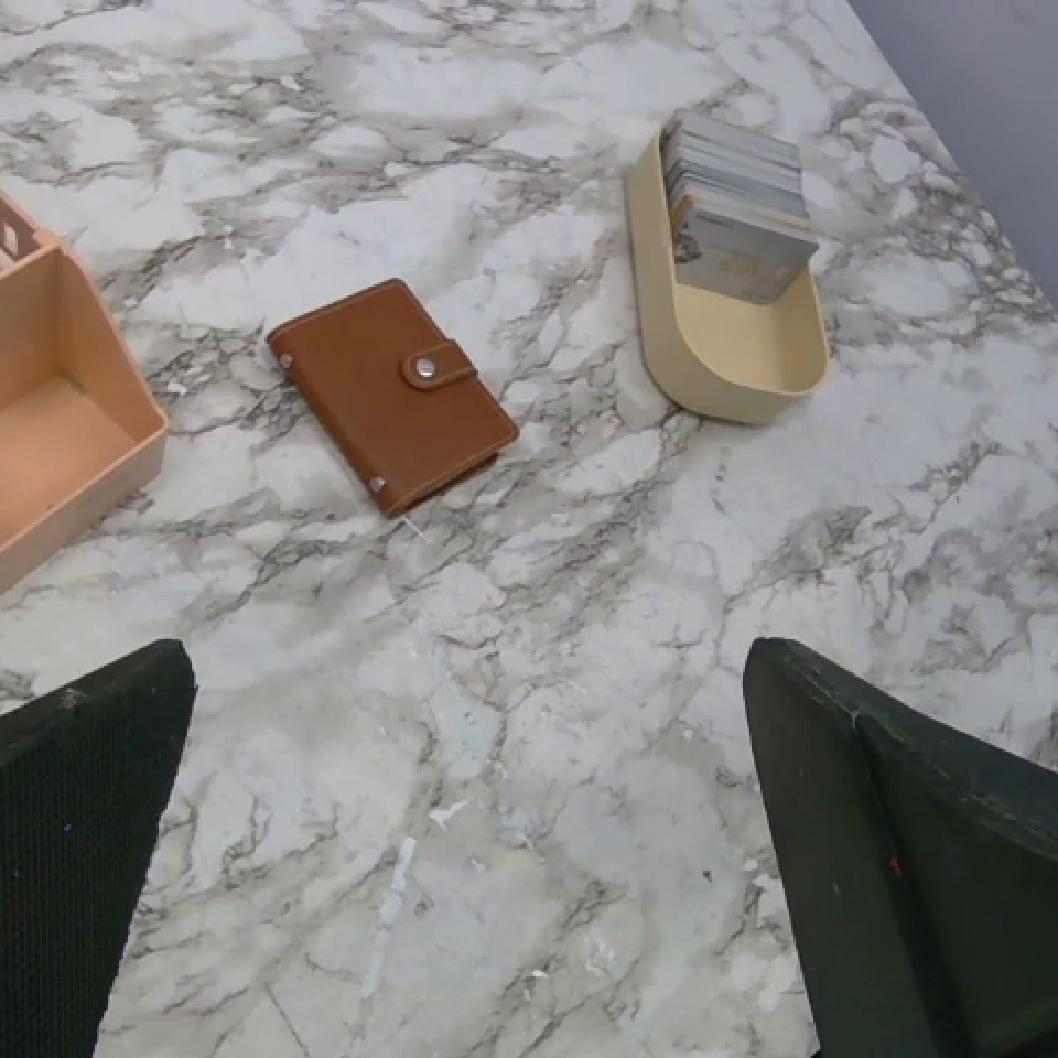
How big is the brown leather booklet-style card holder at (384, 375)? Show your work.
True size ~ 10.5 cm
Edges: (334, 303), (456, 478)
Apparent size = sqrt((456 - 334)**2 + (478 - 303)**2) = 213 px
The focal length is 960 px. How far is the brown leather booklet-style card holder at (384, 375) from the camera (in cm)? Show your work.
Distance from the camera = focal length * true size / apparent size = 960 * 10.5 / 213 = 47.3 cm
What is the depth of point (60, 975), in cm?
10.4
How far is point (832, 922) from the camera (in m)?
0.113
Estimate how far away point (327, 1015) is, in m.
0.361
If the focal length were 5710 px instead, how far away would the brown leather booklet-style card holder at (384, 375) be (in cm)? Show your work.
Distance from the camera = focal length * true size / apparent size = 5710 * 10.5 / 213 = 281.5 cm
